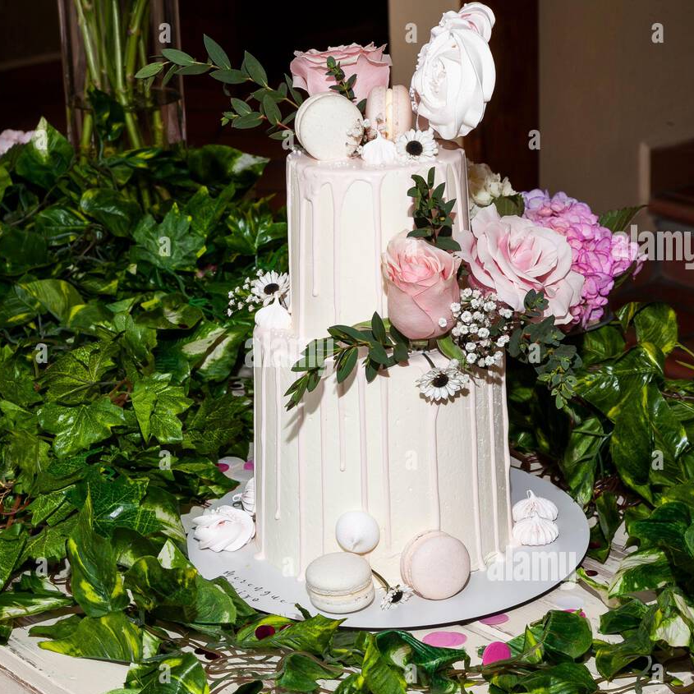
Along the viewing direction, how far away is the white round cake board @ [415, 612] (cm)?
Approximately 115cm
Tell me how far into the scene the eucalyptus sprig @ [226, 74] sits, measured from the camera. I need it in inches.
Approximately 46in
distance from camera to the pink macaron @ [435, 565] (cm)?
Approximately 115cm
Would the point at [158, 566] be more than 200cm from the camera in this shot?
No
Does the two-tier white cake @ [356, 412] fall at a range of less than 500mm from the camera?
No
